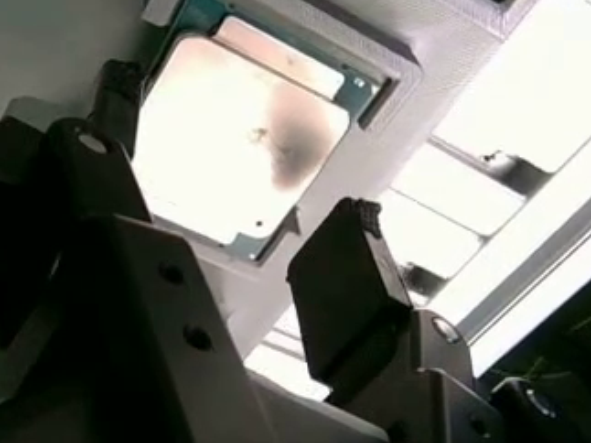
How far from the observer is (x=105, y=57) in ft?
0.527

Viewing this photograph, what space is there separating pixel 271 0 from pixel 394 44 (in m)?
0.030

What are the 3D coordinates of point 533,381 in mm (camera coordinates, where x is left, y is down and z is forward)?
(-468, 321, 1501)

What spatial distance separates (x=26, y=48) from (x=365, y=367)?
99 mm

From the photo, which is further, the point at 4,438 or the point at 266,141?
the point at 266,141

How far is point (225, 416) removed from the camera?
0.243 ft

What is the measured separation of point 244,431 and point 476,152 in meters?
0.140

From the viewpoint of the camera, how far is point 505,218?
21.0cm

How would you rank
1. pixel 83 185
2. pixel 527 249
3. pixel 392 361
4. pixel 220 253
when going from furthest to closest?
pixel 527 249 → pixel 220 253 → pixel 392 361 → pixel 83 185

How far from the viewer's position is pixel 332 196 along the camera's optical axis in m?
0.190

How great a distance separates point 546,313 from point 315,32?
0.404 ft

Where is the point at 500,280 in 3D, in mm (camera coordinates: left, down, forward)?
(-59, 18, 223)

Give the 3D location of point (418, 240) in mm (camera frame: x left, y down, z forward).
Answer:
(-33, 6, 211)

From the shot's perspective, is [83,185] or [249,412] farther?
[83,185]

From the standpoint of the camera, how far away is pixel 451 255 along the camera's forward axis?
215 mm

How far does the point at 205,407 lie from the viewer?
0.073 m

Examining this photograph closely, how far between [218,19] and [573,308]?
4.413 ft

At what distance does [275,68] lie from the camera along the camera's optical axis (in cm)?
15.4

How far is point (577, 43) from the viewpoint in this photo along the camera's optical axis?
0.184m

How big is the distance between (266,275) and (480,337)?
0.076m

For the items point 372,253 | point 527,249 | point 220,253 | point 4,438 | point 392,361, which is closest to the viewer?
point 4,438

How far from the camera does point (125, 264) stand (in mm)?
87

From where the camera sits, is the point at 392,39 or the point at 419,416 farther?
the point at 392,39
